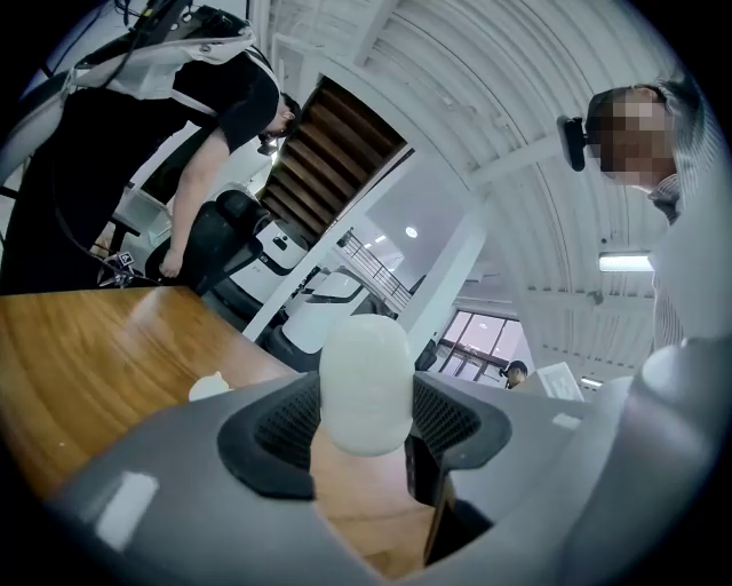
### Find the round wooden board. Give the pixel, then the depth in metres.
round wooden board not found

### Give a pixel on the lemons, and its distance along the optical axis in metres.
not in the image

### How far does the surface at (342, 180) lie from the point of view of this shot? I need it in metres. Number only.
2.02

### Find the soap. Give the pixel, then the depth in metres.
(367, 382), 0.09 m

